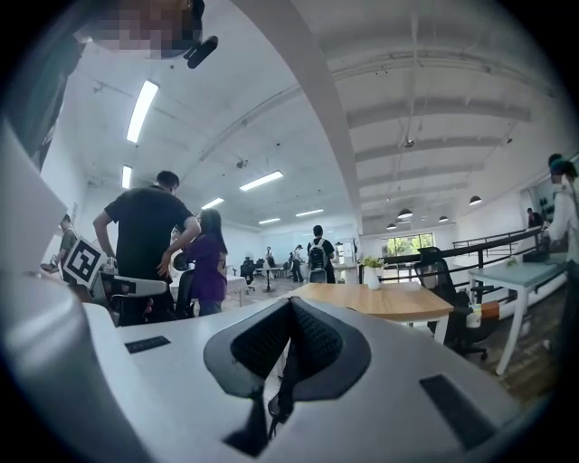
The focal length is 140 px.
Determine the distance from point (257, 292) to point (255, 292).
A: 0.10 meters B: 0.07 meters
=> B
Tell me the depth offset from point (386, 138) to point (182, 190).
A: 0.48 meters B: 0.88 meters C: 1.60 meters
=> C
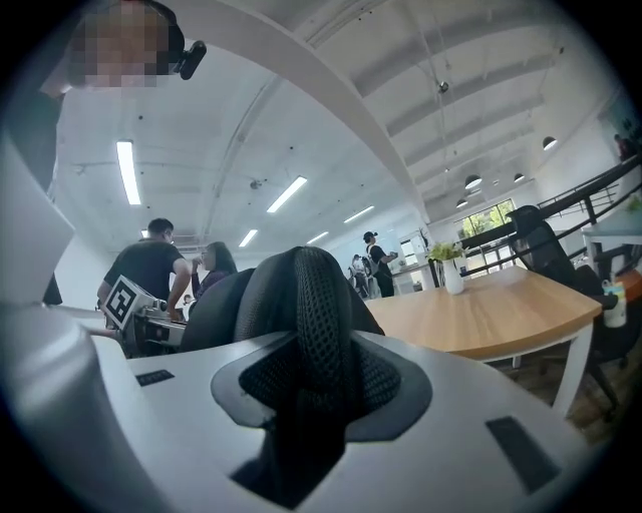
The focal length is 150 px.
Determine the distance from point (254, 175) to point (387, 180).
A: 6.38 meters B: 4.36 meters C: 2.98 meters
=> B
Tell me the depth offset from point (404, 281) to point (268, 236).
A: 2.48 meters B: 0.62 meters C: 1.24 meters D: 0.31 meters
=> C
